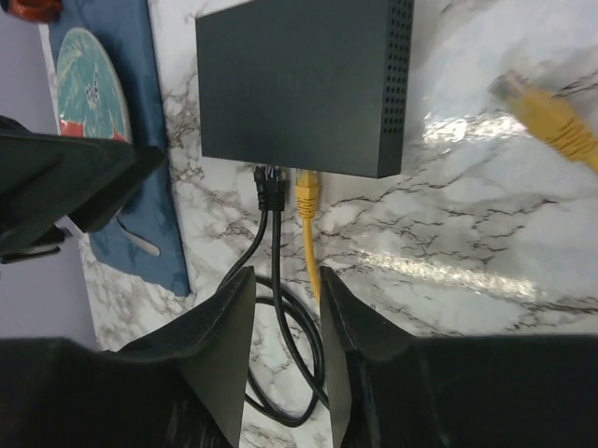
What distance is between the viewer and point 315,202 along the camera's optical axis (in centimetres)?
23.7

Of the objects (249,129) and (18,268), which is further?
(18,268)

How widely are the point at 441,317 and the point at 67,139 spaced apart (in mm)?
228

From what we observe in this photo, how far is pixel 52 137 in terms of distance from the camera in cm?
19.7

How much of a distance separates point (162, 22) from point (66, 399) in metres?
0.378

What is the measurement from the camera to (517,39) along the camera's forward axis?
6.09 inches

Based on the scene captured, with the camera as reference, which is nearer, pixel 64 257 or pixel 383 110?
pixel 383 110

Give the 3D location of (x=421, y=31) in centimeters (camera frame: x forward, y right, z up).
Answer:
(18.1, 6.0, 9.7)

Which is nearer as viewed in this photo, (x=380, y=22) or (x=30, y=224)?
(x=380, y=22)

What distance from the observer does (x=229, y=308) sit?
0.098 metres

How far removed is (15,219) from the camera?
0.630 ft

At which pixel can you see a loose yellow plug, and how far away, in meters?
[547,117], 0.139 meters

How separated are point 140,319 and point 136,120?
0.940 feet

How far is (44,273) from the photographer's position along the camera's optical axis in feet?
2.084

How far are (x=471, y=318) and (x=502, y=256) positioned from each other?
39 millimetres

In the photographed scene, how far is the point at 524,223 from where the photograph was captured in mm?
167

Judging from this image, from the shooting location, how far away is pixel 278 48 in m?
0.212

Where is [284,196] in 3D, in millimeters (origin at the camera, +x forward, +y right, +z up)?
(256, -12, 21)
